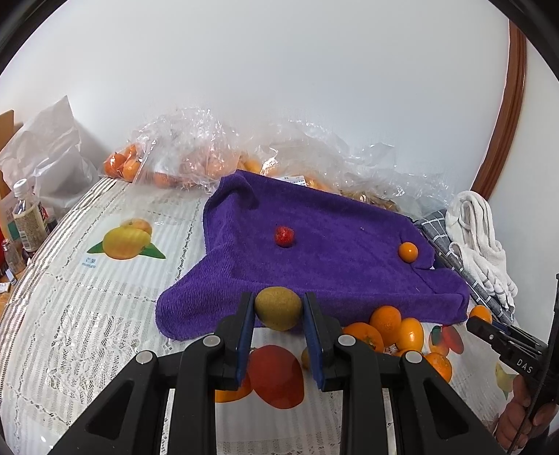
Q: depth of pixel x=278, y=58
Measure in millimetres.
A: 327
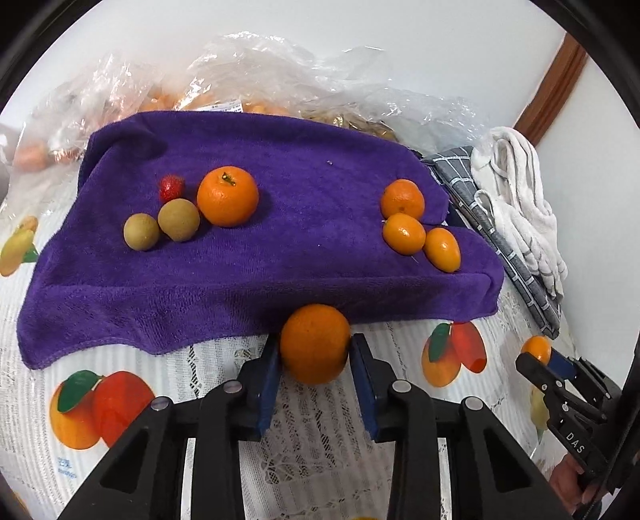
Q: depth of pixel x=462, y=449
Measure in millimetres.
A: 52
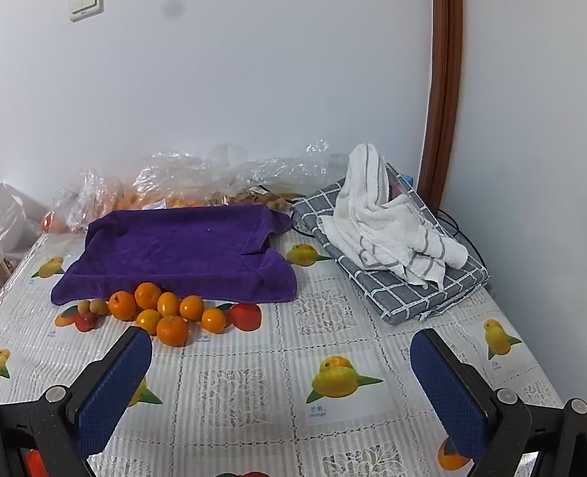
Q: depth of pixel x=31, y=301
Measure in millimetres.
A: 374
